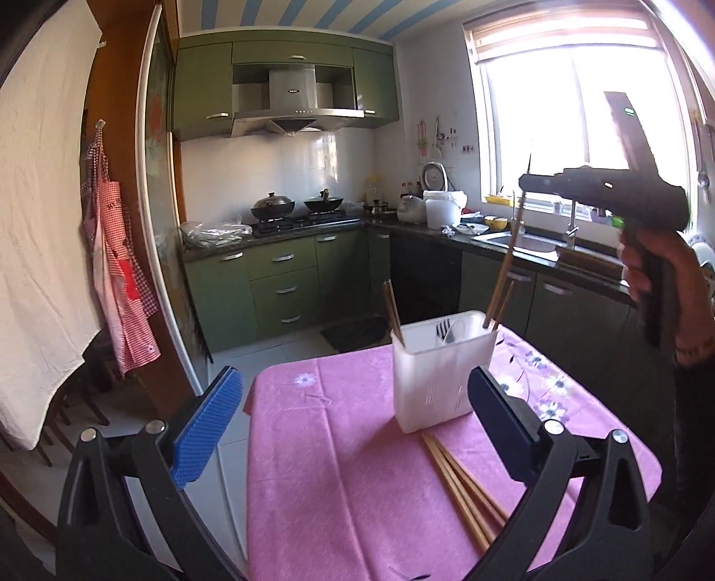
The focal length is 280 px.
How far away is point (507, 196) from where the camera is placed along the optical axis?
1.48m

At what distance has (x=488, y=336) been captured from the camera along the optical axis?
0.32 meters

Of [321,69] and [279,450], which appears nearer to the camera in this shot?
[279,450]

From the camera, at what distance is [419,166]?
2003 mm

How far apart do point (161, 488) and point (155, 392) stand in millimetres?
1461

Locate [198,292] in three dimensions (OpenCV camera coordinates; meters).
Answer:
(-0.983, -0.006, 1.539)

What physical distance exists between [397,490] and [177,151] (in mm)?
2255

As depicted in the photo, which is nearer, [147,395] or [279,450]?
[279,450]

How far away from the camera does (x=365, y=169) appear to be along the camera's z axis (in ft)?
7.83

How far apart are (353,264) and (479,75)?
170.0 centimetres

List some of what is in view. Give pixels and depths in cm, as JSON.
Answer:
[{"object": "white plastic utensil holder", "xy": [440, 380], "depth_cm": 33.4}, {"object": "red checked apron", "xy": [121, 277], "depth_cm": 78.3}, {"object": "pink flowered tablecloth", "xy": [340, 469], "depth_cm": 31.8}, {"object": "stove", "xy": [304, 221], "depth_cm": 194.7}, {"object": "dark fork", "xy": [443, 332], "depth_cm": 37.7}]

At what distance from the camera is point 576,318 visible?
2.403 feet

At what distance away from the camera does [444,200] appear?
4.578 ft

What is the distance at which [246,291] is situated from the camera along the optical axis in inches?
66.59

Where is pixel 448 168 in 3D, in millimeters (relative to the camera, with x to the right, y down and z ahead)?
(684, -908, 1766)

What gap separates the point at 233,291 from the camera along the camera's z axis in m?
1.65

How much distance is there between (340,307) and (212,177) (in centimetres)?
143.9

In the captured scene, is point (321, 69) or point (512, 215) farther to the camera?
point (321, 69)
